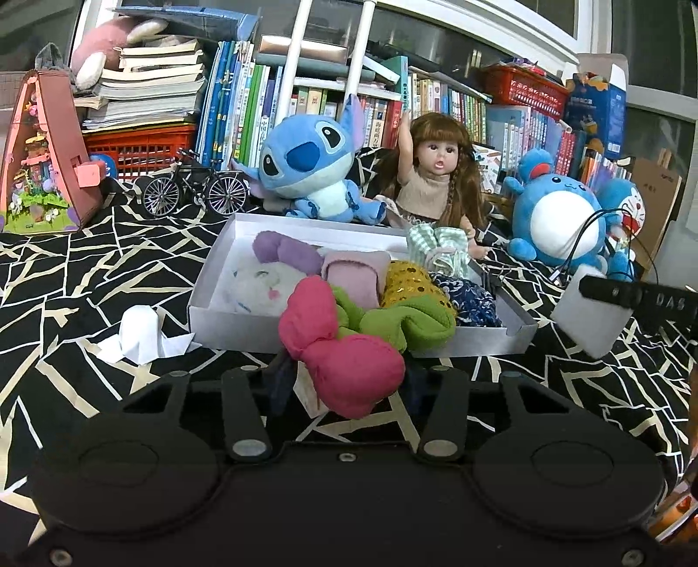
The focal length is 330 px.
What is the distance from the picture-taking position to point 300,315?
0.129 m

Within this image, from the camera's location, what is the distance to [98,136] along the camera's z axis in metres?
0.397

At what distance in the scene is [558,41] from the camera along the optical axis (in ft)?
2.045

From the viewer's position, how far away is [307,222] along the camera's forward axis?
0.425m

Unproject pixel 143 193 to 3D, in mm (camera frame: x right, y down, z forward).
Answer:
(-325, -130, 435)

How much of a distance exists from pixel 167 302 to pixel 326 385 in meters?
0.213

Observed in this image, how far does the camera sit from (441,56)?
0.735 meters

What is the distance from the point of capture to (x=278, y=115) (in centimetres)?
50.0

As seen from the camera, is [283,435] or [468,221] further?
[468,221]

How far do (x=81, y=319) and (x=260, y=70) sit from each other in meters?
0.485

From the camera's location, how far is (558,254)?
20.58 inches

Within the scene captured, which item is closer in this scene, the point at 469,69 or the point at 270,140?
the point at 270,140

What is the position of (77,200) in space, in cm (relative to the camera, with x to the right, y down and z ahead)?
(-39.5, -11.0, 34.7)

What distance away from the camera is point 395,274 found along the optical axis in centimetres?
31.4

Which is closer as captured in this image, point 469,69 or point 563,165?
point 563,165

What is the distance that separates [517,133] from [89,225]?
2.800 ft

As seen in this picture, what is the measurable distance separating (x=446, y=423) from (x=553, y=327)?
0.364 meters
